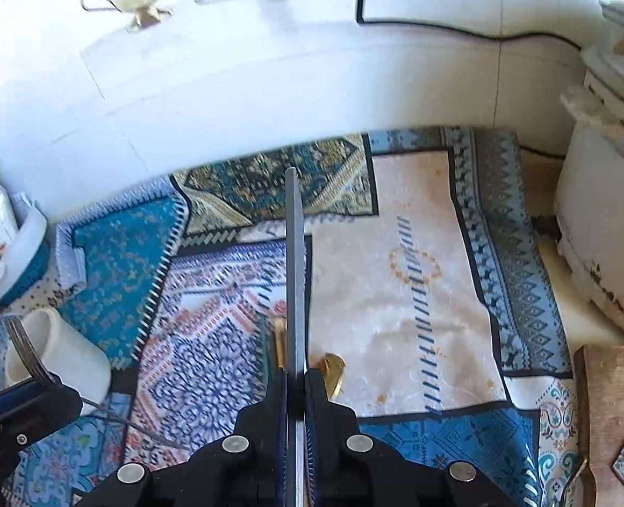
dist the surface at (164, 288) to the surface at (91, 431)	0.182 m
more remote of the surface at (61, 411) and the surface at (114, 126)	The surface at (114, 126)
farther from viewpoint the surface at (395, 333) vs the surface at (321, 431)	The surface at (395, 333)
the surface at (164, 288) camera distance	0.349 m
